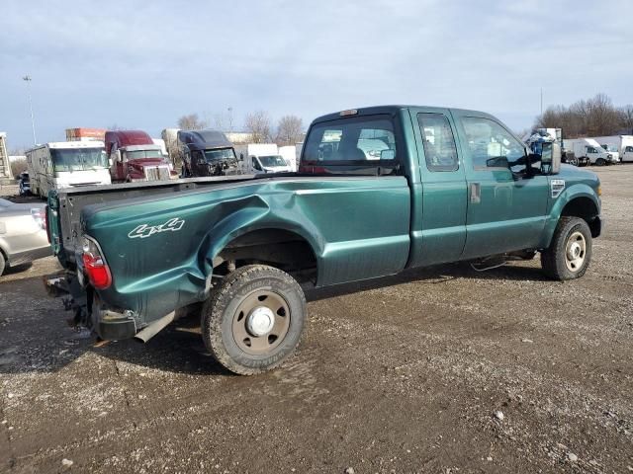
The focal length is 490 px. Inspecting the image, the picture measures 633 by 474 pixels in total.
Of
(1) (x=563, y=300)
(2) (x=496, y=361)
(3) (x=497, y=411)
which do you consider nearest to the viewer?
(3) (x=497, y=411)

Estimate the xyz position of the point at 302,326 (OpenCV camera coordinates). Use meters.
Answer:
(-0.11, 0.70, 3.84)

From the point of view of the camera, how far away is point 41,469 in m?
2.69

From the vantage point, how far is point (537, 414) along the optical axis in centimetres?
309

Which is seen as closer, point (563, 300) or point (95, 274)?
point (95, 274)

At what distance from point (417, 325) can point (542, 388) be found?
1397 millimetres

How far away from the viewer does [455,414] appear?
3.12m

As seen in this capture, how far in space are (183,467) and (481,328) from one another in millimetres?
2958

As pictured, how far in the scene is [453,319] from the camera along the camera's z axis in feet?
15.7

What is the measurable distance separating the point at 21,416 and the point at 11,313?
255 cm

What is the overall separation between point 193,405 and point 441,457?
1.64m

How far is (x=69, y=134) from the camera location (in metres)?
51.7

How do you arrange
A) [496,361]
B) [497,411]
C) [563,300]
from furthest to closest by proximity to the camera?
[563,300], [496,361], [497,411]

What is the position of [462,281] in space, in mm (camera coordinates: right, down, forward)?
(1800, 555, 6066)

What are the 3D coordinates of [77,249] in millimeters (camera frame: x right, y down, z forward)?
(-1722, 89, 3543)

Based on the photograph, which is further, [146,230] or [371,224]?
[371,224]

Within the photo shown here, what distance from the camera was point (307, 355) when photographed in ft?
13.3

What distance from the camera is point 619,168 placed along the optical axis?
39531 millimetres

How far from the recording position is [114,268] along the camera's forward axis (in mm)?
3178

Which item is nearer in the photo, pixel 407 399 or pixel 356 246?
pixel 407 399

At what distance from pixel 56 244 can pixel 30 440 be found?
179cm

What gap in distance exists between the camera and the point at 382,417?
311 centimetres

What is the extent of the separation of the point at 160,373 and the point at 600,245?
7451mm
